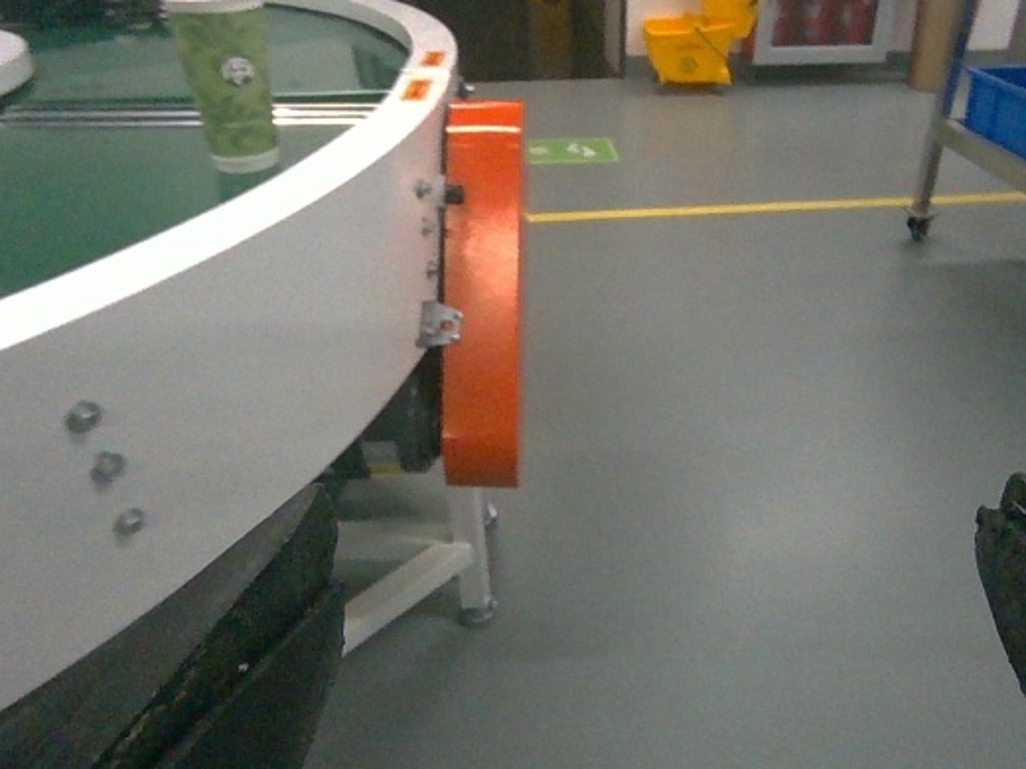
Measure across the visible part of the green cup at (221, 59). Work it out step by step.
Real size ≈ 7.5 cm
Edges: (187, 71), (267, 44)
Size in pixels = √((267 − 187)² + (71 − 44)²) = 84 px
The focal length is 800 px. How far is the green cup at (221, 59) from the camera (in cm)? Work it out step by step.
Depth = focal length × real size ÷ size in pixels = 800 × 7.5 ÷ 84 = 71.4 cm
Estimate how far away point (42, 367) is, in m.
0.451
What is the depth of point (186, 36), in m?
0.705
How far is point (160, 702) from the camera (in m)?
0.066
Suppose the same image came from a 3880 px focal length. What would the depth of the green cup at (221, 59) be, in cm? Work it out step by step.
Depth = focal length × real size ÷ size in pixels = 3880 × 7.5 ÷ 84 = 346.4 cm
